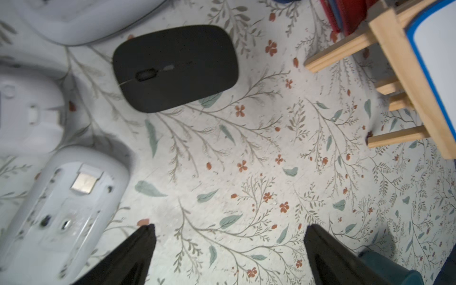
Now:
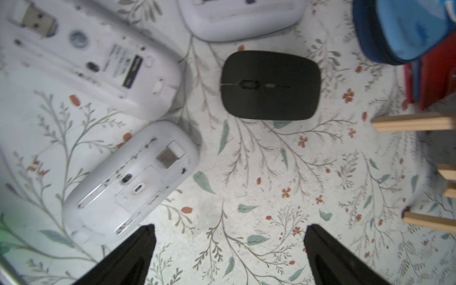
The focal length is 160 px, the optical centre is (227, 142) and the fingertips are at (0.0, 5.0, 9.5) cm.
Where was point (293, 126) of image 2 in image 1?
[224, 99]
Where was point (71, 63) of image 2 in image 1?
out of view
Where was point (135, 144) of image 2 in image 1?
[41, 183]
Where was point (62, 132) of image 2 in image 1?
out of view
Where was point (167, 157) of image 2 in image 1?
[84, 182]
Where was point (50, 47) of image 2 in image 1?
out of view
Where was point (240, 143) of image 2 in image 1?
[172, 137]
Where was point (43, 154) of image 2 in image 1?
out of view
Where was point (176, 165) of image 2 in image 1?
[98, 187]
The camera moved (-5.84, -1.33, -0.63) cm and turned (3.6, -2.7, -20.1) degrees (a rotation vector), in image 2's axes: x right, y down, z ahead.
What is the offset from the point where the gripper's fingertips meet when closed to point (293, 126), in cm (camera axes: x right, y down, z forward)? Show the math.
Match in image 1: (224, 99)
Lens distortion: small
Corrected for the turn = (224, 99) rotated by (-3.6, 2.7, 20.1) degrees = (244, 112)
Parallax in x = 244 - 293 = -49 px
Pixels from centre = 244 - 227 = 17 px
Depth = (focal length * move right - pixels from centre * move ahead) / parallax = (160 * (-5.84) - 17 * (-0.63)) / (-49) = (-934.4 - (-10.71)) / (-49) = -923.69 / (-49) = 18.9 cm
Right of the camera: about 7.7 cm
Down from the camera: about -1.7 cm
Offset = (right, down, depth) - fingertips = (7.7, -1.7, 18.9) - (0.0, 5.0, 9.5) = (7.7, -6.7, 9.4) cm
Would the fingertips close on that exact spot? no
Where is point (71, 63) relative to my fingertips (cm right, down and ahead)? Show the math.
Match in image 1: out of view, so can't triangulate
Estimated depth: about 10.4 cm
Right of the camera: about -10.2 cm
Down from the camera: about -4.8 cm
Offset = (right, down, depth) - fingertips = (-10.2, -4.8, 10.4) - (0.0, 5.0, 9.5) = (-10.2, -9.8, 0.9) cm
Would the fingertips close on that exact spot? no
